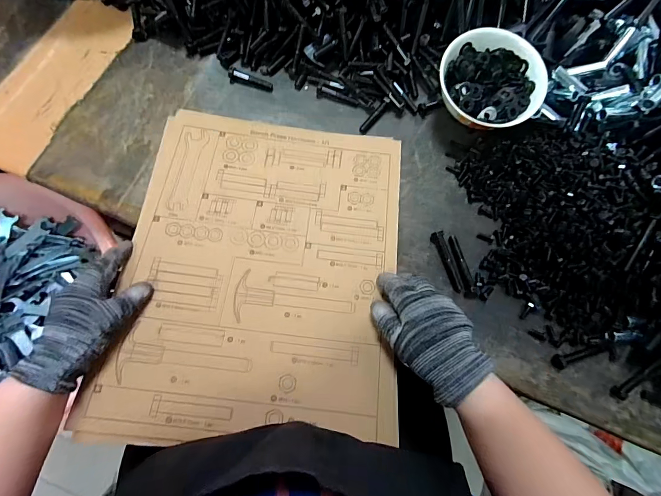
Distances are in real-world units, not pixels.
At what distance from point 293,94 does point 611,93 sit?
0.425m

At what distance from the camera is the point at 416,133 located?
48.6cm

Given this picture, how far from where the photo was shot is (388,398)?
1.125 ft

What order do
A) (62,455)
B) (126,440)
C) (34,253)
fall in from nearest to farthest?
(126,440)
(34,253)
(62,455)

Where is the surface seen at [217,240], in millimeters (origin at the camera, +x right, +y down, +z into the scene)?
(-131, -8, 399)

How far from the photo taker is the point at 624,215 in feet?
1.306

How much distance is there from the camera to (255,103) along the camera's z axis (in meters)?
0.479

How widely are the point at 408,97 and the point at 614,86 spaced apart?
0.859 ft

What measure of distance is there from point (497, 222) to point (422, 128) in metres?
0.167

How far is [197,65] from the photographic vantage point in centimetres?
48.9

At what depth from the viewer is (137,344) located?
347 mm

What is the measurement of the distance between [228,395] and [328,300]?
137 millimetres

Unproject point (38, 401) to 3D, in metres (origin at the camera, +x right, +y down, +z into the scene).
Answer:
(-0.241, 0.127, 0.285)

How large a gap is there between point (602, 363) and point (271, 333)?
39.9 cm

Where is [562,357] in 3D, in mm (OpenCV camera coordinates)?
(269, 127, 400)

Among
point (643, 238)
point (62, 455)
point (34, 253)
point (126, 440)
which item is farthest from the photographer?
point (62, 455)

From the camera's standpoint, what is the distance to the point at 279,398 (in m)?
0.338

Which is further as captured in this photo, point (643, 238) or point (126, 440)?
point (643, 238)

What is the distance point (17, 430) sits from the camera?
27.5 centimetres

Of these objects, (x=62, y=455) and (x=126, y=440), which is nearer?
(x=126, y=440)

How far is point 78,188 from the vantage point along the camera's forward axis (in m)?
0.425

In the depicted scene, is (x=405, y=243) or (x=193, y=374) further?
(x=405, y=243)

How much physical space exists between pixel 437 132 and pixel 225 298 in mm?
363
